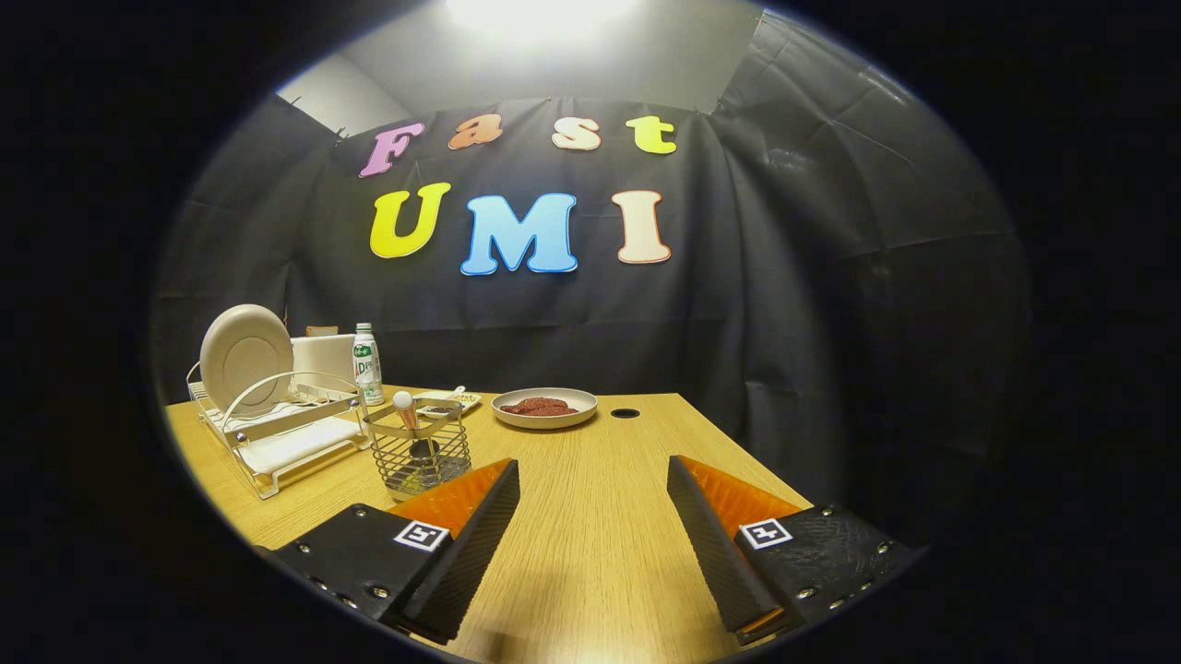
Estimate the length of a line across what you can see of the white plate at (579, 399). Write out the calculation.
Actual size ~ 19.6 cm
Opposite edges: (494, 408), (596, 408)
Apparent size = 596 - 494 = 102 px
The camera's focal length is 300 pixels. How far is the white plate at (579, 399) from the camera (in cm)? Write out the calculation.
Distance = focal length * actual size / apparent size = 300 * 19.6 / 102 = 57.6 cm
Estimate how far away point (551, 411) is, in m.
0.509
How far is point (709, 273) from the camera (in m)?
0.889
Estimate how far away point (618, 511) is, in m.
0.231
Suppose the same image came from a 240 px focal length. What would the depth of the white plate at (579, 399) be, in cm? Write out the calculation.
Distance = focal length * actual size / apparent size = 240 * 19.6 / 102 = 46.1 cm
